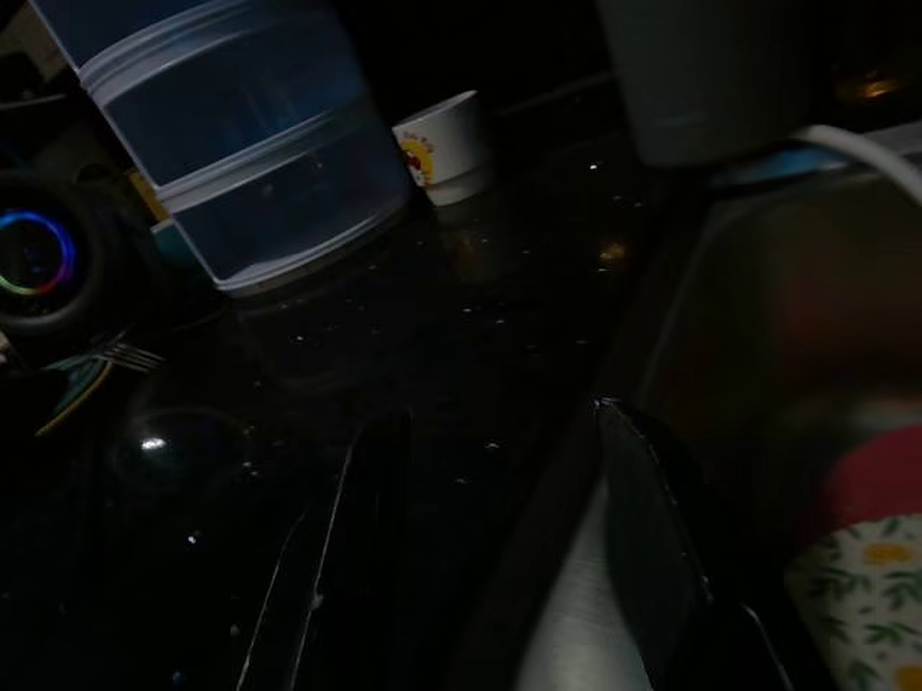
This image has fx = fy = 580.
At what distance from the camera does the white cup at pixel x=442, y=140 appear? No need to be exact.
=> about 52 centimeters
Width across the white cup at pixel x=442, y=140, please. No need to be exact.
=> about 8 centimeters
